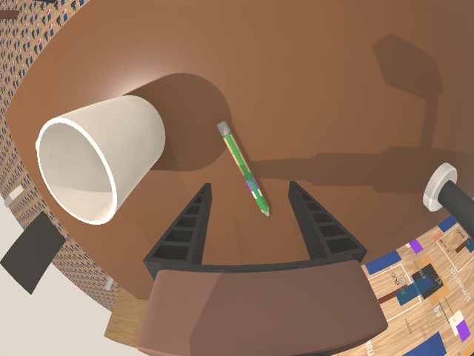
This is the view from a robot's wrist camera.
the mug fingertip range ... 103 millimeters
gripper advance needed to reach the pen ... 32 millimeters
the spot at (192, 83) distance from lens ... 148 millimeters
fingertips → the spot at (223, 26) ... 142 millimeters
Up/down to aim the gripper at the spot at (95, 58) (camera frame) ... up
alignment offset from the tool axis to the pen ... left: 5 millimeters; up: 7 millimeters
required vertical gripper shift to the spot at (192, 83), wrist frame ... up: 84 millimeters
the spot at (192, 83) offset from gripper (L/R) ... left: 49 millimeters
